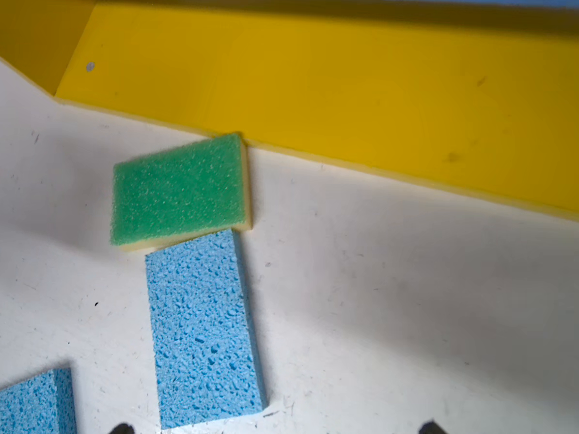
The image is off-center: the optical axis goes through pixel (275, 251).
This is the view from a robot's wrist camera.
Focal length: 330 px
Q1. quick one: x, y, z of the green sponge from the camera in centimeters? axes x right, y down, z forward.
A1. (-7.6, -4.5, 25.3)

